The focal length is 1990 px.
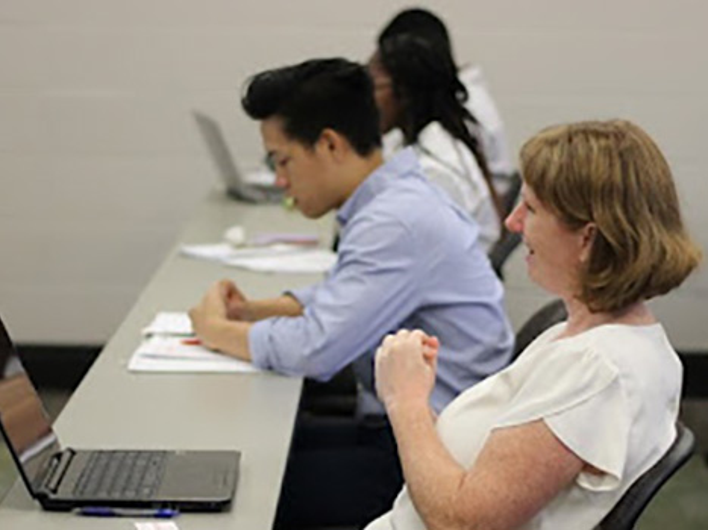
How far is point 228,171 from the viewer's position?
5959mm

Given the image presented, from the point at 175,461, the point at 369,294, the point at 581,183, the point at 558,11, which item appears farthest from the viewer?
the point at 558,11

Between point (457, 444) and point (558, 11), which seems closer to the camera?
point (457, 444)

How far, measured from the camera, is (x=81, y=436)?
10.1ft

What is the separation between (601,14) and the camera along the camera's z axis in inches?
247

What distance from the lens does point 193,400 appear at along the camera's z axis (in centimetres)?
335

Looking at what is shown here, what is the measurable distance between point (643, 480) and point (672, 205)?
0.34 m

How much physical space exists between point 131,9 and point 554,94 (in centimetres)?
137

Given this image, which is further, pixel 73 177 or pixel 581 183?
pixel 73 177

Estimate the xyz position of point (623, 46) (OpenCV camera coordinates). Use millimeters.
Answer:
(849, -689, 6283)

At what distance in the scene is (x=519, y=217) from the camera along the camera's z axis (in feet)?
8.33

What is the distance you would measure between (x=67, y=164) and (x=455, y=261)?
10.0 ft

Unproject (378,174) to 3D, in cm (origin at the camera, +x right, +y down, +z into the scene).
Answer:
(5, -17, 371)

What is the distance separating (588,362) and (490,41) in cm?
402

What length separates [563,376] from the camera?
2.37 metres

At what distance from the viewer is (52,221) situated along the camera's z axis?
21.3ft

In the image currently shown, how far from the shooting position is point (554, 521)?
2.41m

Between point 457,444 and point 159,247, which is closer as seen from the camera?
point 457,444

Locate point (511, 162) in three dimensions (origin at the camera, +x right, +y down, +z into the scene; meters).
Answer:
(0.48, -0.31, 6.11)

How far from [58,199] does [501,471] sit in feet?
14.2

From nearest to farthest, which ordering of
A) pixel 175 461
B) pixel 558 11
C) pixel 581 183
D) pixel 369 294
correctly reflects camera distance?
pixel 581 183 → pixel 175 461 → pixel 369 294 → pixel 558 11

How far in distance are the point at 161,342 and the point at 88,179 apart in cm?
273

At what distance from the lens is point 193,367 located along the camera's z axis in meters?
3.60
